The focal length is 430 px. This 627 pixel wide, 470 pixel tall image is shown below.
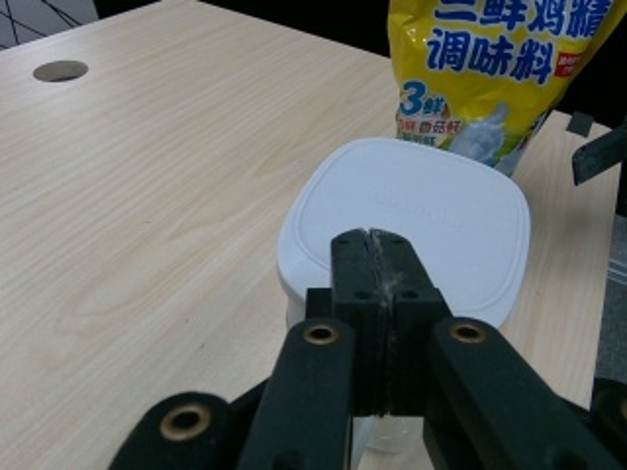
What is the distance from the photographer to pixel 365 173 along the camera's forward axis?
0.148 metres

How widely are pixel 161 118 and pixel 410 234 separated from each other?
1.055ft

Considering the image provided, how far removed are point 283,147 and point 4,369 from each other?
237 mm

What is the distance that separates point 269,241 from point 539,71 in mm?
188

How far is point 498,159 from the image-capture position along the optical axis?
254 millimetres

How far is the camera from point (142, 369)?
21.7 cm

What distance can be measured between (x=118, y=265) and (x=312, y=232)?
0.186 meters

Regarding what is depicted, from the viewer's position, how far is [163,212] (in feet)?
0.974

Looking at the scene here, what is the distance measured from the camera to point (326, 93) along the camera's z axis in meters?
0.432

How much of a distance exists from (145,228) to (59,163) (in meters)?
0.104

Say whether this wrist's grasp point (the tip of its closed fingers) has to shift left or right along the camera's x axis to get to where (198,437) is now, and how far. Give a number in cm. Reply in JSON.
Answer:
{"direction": "left", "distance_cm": 2.9}

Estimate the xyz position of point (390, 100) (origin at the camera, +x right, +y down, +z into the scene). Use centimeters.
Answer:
(7.9, -13.7, 42.9)

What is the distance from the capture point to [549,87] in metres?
0.231

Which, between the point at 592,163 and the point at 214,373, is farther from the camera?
the point at 592,163

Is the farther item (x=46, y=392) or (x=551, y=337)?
(x=551, y=337)

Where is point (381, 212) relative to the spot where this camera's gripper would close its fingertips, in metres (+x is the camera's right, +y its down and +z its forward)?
(0.006, -0.014, 0.017)

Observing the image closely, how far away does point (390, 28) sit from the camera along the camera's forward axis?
0.243 m

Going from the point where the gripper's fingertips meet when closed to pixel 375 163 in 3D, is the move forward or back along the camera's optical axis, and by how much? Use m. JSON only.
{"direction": "forward", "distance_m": 0.042}

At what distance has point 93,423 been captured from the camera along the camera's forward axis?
19.8cm

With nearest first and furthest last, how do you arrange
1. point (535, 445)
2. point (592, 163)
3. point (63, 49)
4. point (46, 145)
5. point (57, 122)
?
1. point (535, 445)
2. point (592, 163)
3. point (46, 145)
4. point (57, 122)
5. point (63, 49)

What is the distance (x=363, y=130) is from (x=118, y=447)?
30.2cm

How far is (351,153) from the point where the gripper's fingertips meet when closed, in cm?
6.1

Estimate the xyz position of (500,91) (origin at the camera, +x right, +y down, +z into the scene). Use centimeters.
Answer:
(10.7, -8.2, 23.7)

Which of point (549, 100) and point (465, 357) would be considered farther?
point (549, 100)

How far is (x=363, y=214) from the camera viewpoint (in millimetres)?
129

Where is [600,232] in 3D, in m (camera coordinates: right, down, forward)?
(0.215, -0.002, 0.307)

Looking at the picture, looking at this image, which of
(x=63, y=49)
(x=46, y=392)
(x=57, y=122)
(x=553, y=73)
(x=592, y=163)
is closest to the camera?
(x=46, y=392)
